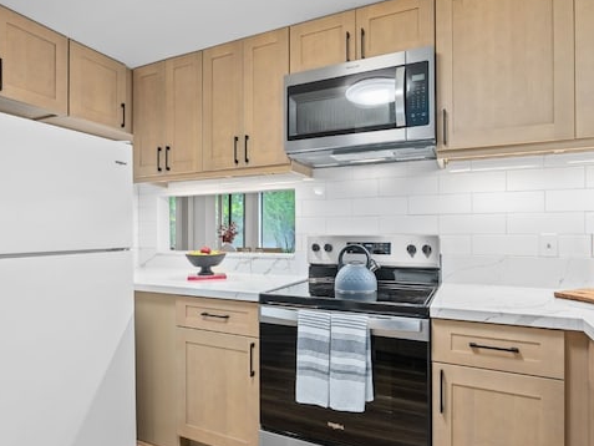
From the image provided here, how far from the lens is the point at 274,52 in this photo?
7.18 ft

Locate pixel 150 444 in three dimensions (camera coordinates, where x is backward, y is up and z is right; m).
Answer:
(-2.18, -1.24, -0.82)

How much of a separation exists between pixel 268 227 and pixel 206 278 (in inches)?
25.9

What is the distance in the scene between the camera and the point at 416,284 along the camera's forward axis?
6.70 ft

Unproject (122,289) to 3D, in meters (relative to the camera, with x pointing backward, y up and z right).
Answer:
(-1.97, -0.34, -0.88)

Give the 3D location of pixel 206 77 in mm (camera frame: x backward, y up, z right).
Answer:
(-2417, 897, -560)

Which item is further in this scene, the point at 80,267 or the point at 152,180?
the point at 152,180

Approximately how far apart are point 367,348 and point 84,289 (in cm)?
129

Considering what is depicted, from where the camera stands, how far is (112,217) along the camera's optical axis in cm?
191

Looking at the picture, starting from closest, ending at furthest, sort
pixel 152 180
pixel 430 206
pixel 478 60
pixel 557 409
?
pixel 557 409, pixel 478 60, pixel 430 206, pixel 152 180

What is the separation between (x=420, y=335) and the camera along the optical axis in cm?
146

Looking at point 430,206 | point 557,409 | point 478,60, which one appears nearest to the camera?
point 557,409

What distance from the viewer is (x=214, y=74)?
2387 mm

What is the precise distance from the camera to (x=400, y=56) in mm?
1798

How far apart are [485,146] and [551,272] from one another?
0.70 metres

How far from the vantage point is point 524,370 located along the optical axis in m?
1.34

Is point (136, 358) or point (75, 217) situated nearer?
point (75, 217)

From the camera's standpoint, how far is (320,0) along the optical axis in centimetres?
193

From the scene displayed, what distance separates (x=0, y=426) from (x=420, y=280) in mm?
1909

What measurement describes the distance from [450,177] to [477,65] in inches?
22.1

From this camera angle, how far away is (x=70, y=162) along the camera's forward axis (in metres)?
1.72

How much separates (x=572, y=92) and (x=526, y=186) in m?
0.47

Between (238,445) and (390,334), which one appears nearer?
(390,334)
